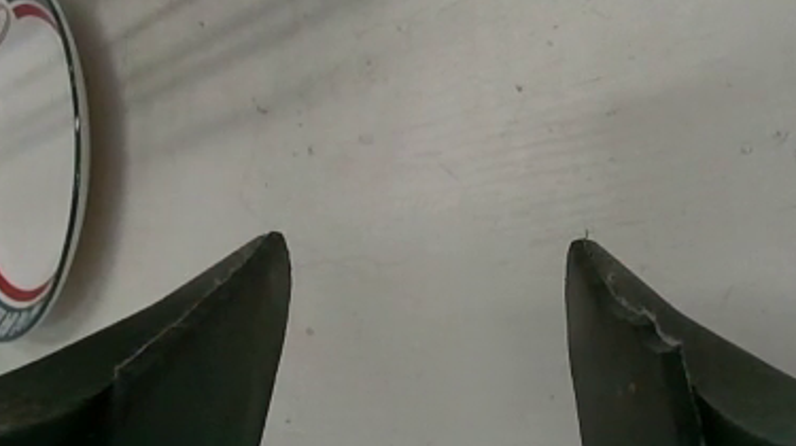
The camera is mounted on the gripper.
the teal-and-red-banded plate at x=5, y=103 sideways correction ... left: 25.5 cm
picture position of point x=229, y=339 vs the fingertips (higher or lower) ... lower
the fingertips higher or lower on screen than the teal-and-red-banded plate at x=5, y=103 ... lower
